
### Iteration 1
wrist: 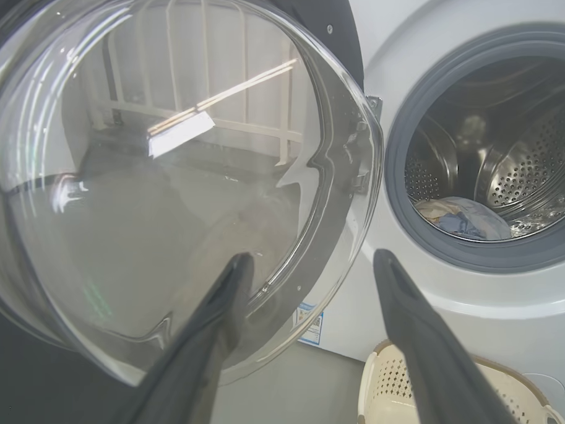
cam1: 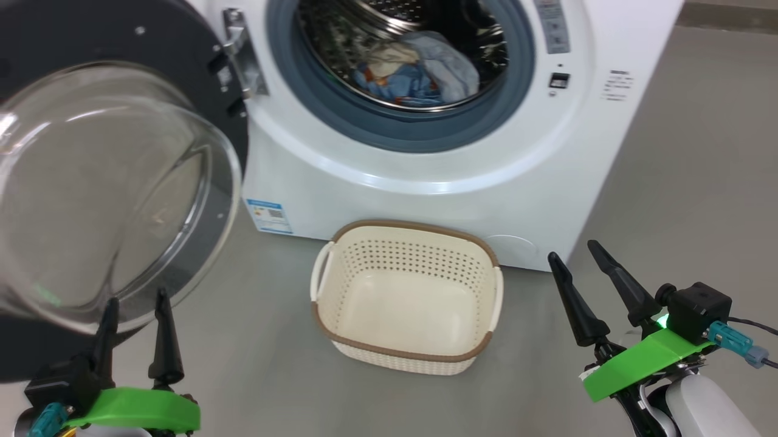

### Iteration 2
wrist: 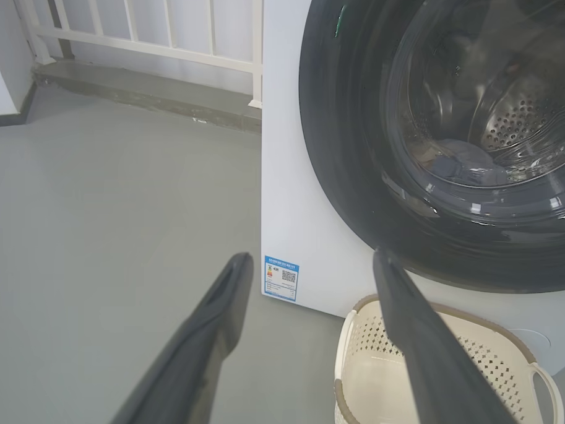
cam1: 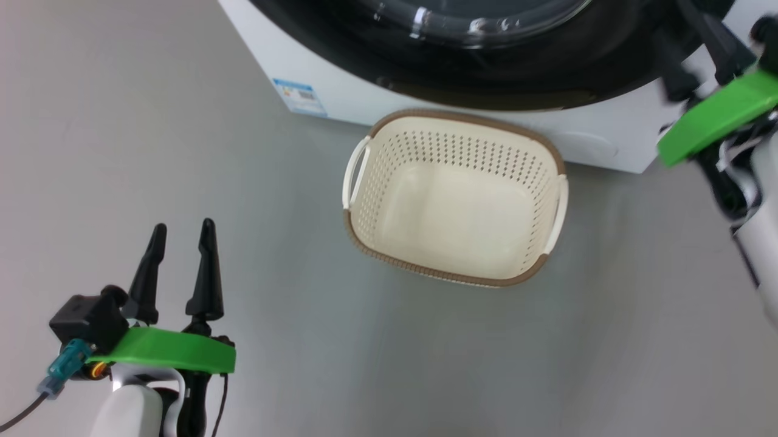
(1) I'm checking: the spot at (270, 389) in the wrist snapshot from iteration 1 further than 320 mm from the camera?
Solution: Yep
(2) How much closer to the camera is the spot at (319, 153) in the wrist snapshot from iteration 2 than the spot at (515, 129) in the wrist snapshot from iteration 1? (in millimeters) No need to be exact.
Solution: 209

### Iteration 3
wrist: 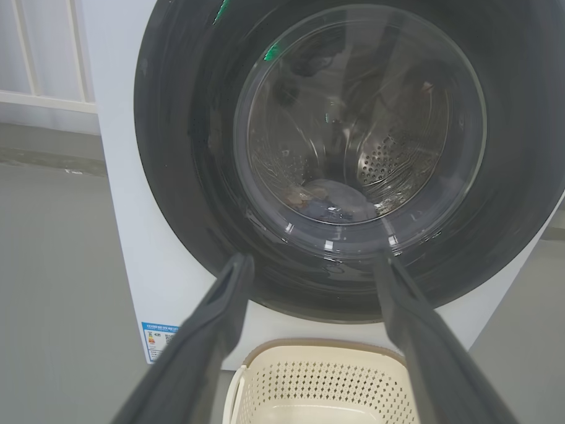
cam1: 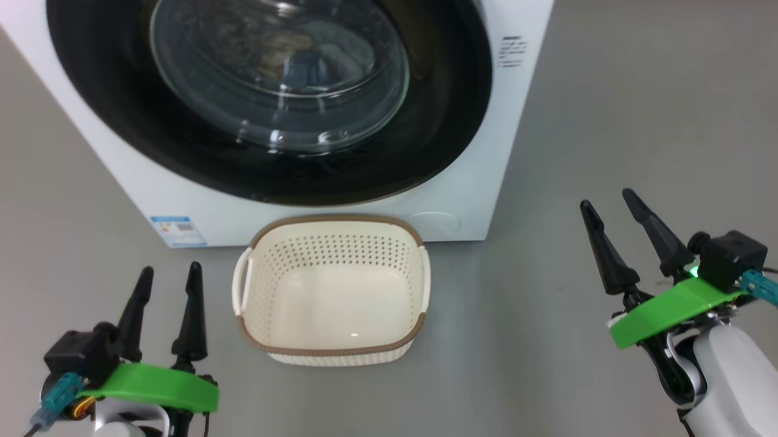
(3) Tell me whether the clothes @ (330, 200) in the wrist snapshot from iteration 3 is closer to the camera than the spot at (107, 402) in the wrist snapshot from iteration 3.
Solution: Yep
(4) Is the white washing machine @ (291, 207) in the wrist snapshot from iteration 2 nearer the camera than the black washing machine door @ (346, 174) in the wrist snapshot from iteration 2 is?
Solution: Nope
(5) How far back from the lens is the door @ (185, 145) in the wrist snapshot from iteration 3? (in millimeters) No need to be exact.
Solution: 320
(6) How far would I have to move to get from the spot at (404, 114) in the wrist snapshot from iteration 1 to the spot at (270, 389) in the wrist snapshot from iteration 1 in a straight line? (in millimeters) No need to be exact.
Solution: 518
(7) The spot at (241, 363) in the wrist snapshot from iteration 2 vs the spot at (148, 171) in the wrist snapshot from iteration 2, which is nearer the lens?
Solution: spot at (241, 363) in the wrist snapshot from iteration 2
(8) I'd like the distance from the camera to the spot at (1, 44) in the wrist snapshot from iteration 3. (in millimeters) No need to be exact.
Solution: 951
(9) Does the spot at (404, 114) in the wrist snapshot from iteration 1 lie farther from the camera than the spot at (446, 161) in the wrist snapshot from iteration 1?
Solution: Nope
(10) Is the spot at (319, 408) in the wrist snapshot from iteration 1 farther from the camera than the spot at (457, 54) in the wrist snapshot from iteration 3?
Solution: Yep
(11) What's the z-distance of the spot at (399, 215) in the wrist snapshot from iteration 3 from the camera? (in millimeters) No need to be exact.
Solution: 397
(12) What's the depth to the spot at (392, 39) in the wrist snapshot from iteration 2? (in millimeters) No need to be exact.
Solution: 280
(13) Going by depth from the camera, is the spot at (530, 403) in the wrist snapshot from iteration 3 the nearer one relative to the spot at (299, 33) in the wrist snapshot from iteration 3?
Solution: Nope
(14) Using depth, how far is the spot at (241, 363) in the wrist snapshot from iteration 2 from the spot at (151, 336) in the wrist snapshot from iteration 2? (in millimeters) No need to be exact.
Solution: 164
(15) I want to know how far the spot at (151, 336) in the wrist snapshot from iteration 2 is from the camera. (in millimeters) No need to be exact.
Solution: 550
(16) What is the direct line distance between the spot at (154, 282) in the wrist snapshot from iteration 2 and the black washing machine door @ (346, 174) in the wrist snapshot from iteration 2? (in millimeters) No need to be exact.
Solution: 476
